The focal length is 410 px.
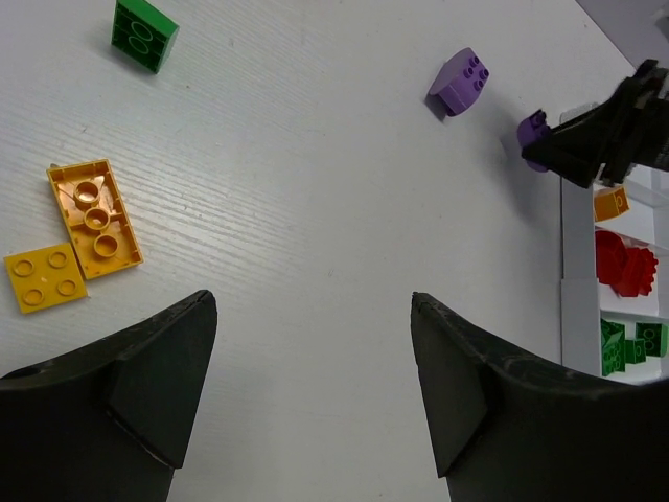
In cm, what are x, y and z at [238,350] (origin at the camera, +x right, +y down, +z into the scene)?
(-6.2, 6.8, 29.0)

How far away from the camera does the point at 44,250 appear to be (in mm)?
219

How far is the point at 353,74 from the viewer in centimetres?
36.2

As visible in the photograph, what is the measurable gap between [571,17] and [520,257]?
37.2 centimetres

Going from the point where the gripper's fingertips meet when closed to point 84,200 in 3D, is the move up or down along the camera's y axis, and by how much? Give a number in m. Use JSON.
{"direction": "up", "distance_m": 0.047}

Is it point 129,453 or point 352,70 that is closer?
point 129,453

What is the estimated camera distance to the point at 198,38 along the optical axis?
292 mm

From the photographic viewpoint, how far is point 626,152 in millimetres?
364

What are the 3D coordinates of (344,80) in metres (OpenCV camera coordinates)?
(0.015, -0.152, 0.356)

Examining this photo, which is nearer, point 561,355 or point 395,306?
point 395,306

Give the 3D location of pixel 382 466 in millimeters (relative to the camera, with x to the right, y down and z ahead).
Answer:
(47, 179, 345)

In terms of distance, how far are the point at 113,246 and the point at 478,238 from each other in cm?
34.2

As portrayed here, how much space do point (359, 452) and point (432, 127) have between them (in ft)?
1.010

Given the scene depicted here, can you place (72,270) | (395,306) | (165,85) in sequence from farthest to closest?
(395,306) > (165,85) > (72,270)

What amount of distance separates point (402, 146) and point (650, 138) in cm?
21.1

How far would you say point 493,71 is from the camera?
467 millimetres

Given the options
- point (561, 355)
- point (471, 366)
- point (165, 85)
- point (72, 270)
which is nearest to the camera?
point (471, 366)

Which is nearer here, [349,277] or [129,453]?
[129,453]

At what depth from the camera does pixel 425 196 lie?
39.5cm

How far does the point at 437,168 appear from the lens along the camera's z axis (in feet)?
1.332

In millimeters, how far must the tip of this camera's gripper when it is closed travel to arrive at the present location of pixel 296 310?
169

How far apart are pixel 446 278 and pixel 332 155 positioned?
165 millimetres

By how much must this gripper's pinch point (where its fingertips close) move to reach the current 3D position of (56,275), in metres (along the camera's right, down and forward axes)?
(-0.141, -0.006, 0.071)

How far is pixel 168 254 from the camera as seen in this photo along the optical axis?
0.270m

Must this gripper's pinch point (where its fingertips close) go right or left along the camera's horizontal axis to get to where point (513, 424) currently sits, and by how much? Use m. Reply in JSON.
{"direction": "right", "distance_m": 0.036}

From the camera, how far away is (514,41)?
1.615 ft

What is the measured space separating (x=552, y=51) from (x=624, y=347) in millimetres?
404
